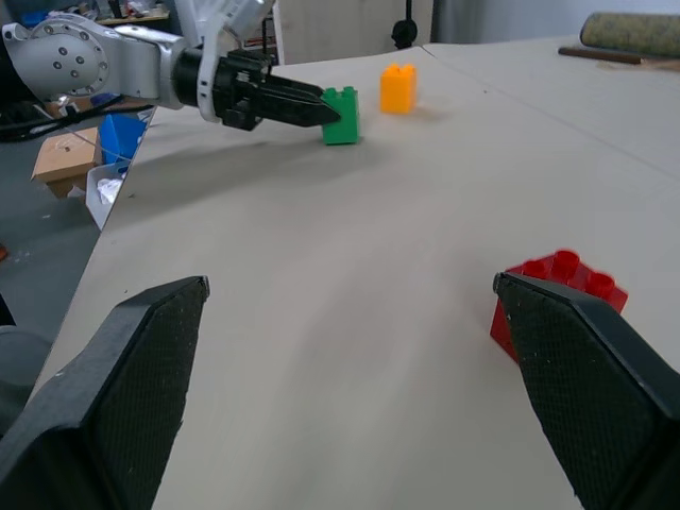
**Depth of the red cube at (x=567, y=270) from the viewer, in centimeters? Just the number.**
16.5

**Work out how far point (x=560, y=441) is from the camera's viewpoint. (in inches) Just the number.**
3.0

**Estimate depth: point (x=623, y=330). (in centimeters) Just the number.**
6.8

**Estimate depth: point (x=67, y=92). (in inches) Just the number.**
13.1

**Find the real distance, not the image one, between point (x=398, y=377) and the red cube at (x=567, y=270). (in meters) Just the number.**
0.080

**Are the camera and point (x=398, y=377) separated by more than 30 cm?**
Nope.

